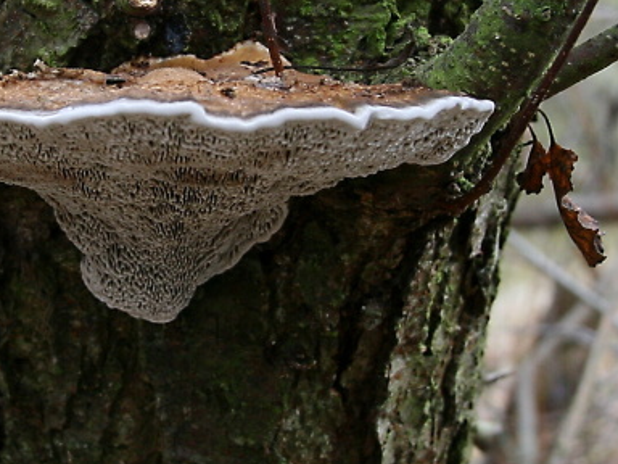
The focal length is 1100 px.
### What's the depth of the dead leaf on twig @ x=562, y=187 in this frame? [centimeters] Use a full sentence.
The distance between the lens and the dead leaf on twig @ x=562, y=187 is 27.3 centimeters.

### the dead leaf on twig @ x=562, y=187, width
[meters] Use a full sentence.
The real-world width of the dead leaf on twig @ x=562, y=187 is close to 0.011 meters.

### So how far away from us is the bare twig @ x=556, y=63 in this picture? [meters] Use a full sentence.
Measured from the camera, the bare twig @ x=556, y=63 is 0.240 meters away.

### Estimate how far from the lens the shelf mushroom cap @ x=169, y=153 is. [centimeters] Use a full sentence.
The camera sees the shelf mushroom cap @ x=169, y=153 at a depth of 21.4 centimeters.

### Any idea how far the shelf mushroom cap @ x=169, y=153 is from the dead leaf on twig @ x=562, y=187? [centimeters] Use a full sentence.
A string stretched from the shelf mushroom cap @ x=169, y=153 to the dead leaf on twig @ x=562, y=187 would measure 11.3 centimeters.

